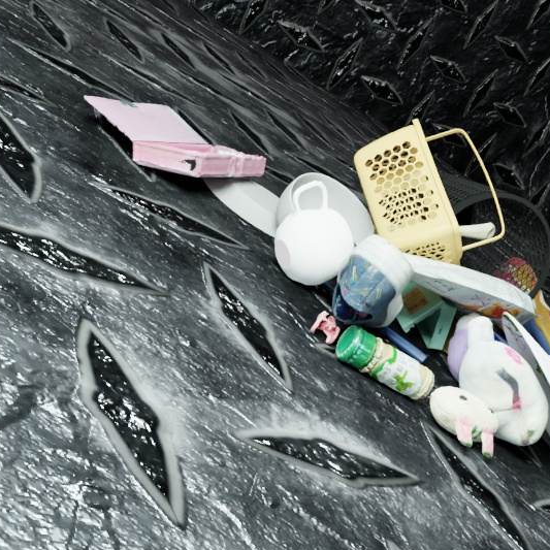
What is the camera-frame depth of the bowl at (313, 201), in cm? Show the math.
Edges: (276, 208), (374, 230)
True size parallel to the image plane ≈ 13.3 cm
Size in the image = sqrt((374 - 276)^2 + (230 - 208)^2) = 100 px
Focal length ≈ 950 px
Depth = focal length * true size / size in the image = 950 * 13.3 / 100 = 126.3 cm
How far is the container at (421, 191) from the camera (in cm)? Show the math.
Edges: (398, 128), (459, 264)
True size parallel to the image plane ≈ 20.0 cm
Size in the image = sqrt((459 - 398)^2 + (264 - 128)^2) = 149 px
Depth = focal length * true size / size in the image = 950 * 20.0 / 149 = 127.5 cm
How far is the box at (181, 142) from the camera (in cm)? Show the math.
Edges: (85, 97), (264, 171)
True size parallel to the image plane ≈ 25.1 cm
Size in the image = sqrt((264 - 85)^2 + (171 - 97)^2) = 194 px
Depth = focal length * true size / size in the image = 950 * 25.1 / 194 = 122.9 cm
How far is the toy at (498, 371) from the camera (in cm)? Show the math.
Edges: (456, 324), (540, 438)
True size parallel to the image plane ≈ 16.8 cm
Size in the image = sqrt((540 - 456)^2 + (438 - 324)^2) = 142 px
Depth = focal length * true size / size in the image = 950 * 16.8 / 142 = 112.4 cm
